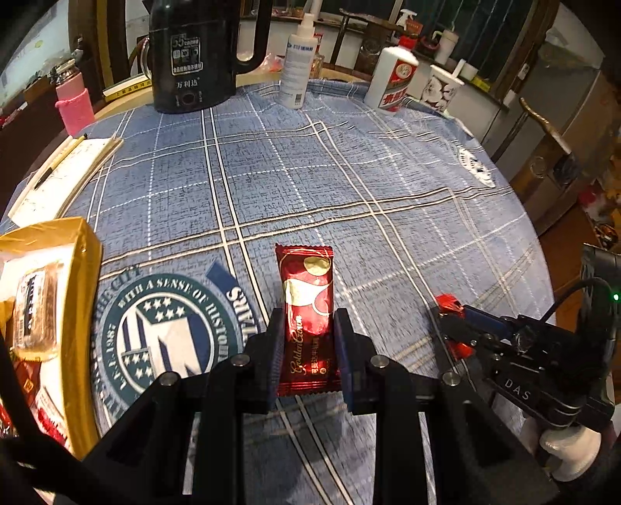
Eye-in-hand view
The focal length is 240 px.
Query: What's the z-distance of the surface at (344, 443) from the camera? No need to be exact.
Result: 13 centimetres.
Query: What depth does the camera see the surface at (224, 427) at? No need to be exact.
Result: 5 centimetres.
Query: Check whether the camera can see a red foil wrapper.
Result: Yes.
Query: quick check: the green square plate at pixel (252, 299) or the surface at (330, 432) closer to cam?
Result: No green square plate in this image.
